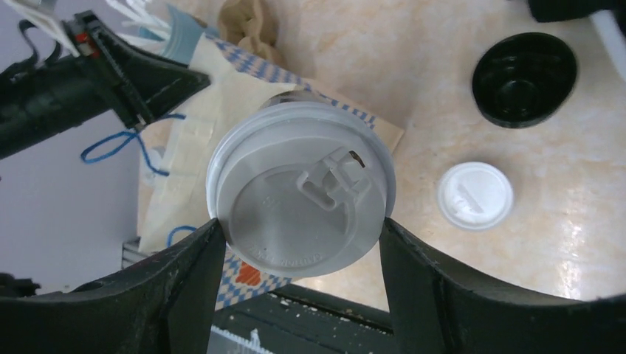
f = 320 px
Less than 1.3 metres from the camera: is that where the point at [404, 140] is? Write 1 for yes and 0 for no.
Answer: 1
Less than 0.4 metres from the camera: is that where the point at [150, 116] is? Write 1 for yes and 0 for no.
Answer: 1
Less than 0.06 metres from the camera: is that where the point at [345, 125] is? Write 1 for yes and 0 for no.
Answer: 0
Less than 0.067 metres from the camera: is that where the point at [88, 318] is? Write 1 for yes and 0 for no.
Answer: 1
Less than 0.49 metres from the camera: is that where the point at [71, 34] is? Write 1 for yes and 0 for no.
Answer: 1
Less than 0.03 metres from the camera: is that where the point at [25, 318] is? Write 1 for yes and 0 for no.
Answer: 0
